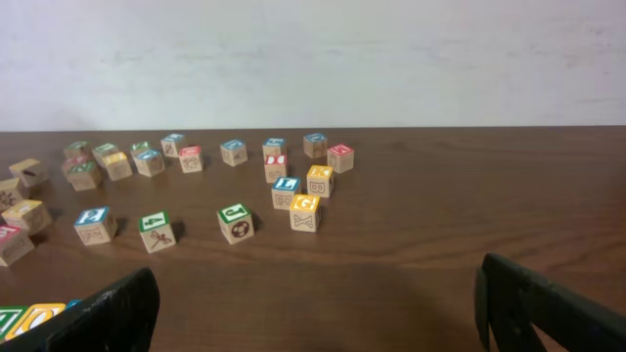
Q: Find the true width of the pale wooden cube at 305,214. No need to be exact. Spell it out.
A: thirty-three millimetres
Q: need width of the block at 233,215
No need to be exact. Spell it out.
A: thirty-five millimetres
Q: Between the block at 233,215 and the pale wooden cube at 305,214, what's the distance? No need to be exact. Spell it out.
A: seventy-eight millimetres
Q: Compute the depth of the block at 233,215 in camera coordinates. No need to be exact. Spell it out.
A: three hundred forty-four millimetres
Q: Camera distance of the pale wooden cube at 305,214? No need to be exact. Spell it out.
A: three hundred forty-five millimetres
